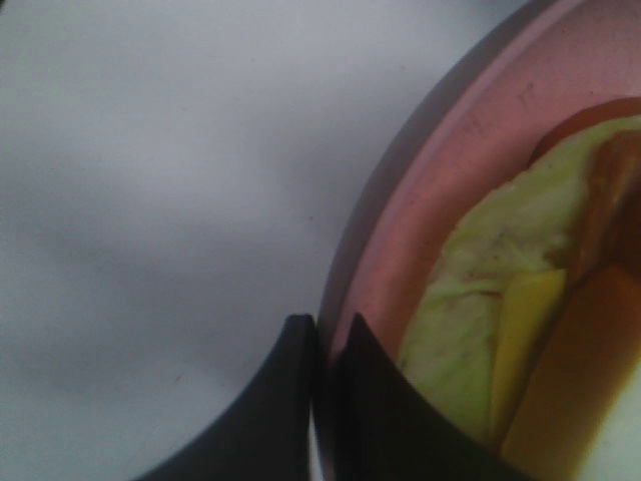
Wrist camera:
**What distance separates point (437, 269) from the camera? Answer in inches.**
Somewhere near 4.7 in.

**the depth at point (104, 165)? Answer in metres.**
It's about 0.219 m away.

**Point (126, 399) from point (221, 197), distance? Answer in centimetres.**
About 11.6 cm, straight-line.

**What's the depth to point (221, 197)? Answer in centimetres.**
Depth: 24.3 cm.

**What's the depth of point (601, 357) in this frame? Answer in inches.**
4.1 in from the camera.

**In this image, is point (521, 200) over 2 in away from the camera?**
yes

